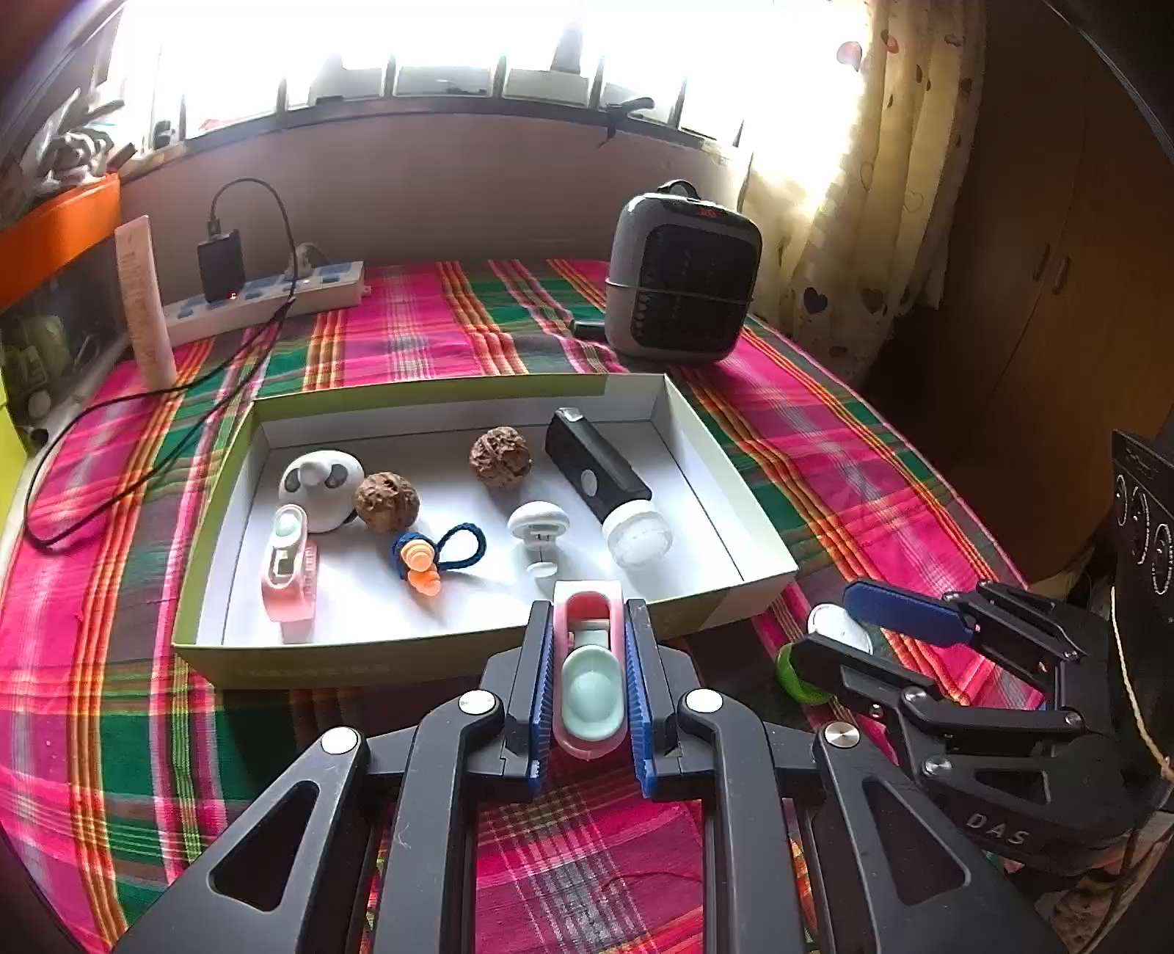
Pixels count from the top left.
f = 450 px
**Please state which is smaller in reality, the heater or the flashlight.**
The flashlight.

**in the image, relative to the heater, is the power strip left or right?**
Left.

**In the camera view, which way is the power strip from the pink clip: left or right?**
Left.

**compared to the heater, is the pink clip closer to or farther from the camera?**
Closer.

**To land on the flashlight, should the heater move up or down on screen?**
Down.

